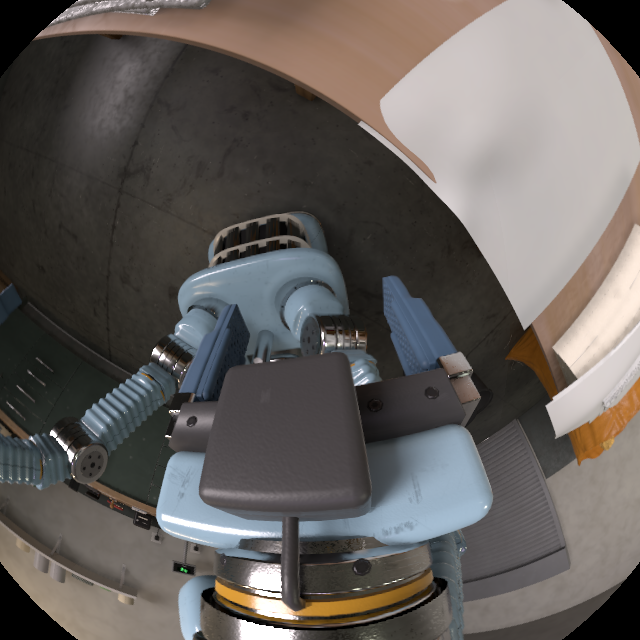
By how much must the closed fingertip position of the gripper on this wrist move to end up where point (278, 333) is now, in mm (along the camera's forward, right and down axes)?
(559, -119, 49)

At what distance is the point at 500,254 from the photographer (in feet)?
0.725

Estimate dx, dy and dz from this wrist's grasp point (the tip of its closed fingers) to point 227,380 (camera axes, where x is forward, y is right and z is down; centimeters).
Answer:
(-10.4, -1.7, 2.3)

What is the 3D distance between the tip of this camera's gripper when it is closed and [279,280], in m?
0.475

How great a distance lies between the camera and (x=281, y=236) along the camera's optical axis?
70.0 centimetres

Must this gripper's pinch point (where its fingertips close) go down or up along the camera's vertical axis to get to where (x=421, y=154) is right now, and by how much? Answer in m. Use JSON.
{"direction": "up", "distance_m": 0.138}

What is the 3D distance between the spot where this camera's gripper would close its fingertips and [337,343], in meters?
0.309

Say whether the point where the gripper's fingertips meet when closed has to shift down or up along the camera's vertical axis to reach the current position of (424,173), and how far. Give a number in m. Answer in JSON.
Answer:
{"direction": "up", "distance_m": 0.125}

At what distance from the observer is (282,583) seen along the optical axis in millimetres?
23

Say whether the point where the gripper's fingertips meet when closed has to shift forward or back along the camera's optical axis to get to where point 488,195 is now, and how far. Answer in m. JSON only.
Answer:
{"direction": "forward", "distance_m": 0.025}

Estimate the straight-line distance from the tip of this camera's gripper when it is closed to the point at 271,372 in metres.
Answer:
0.106

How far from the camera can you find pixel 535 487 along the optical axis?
5.180 ft

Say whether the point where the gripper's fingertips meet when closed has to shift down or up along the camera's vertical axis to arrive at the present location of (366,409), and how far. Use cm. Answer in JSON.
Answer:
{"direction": "down", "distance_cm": 3.4}

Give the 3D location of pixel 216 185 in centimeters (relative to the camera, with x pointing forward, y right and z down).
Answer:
(78.9, -40.7, -52.8)

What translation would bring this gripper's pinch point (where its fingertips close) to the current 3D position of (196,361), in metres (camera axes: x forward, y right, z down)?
(-0.047, -0.057, 0.029)

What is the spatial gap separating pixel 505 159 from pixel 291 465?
0.963 feet

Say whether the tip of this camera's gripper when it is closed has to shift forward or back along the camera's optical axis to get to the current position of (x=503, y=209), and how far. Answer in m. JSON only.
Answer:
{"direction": "forward", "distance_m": 0.032}

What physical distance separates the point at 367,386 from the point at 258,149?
95.3cm

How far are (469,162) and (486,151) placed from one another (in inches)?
0.99

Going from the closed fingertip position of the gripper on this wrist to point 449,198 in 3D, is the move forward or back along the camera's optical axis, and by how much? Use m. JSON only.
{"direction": "forward", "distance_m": 0.028}
